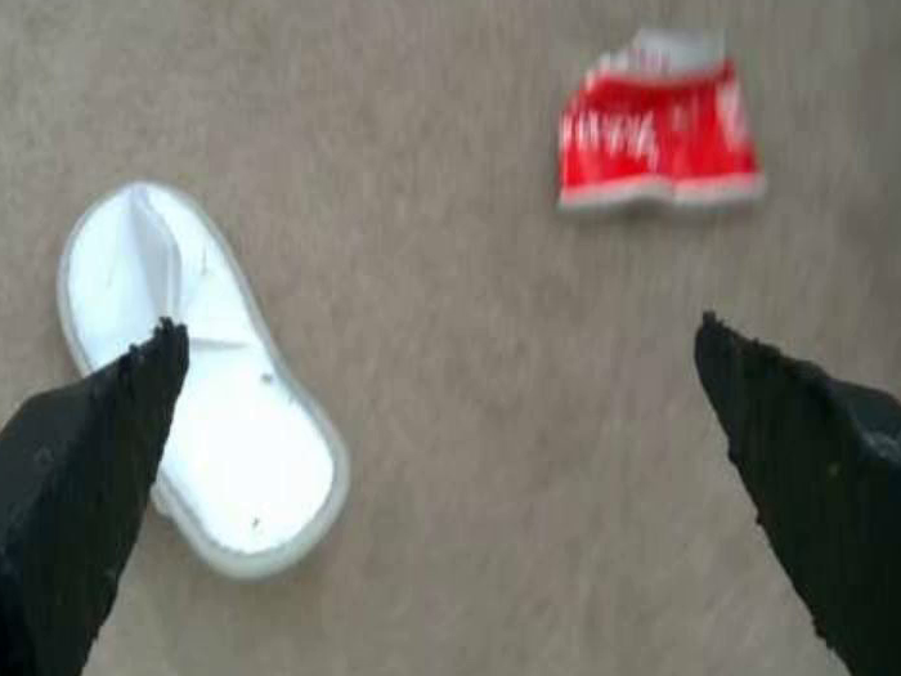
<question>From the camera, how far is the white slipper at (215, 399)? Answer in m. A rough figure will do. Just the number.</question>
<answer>0.35</answer>
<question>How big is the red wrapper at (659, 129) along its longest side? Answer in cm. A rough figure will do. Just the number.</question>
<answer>14</answer>
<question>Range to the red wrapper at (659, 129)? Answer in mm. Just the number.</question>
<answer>468</answer>
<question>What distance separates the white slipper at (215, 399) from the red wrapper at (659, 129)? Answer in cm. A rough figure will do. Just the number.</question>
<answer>35</answer>
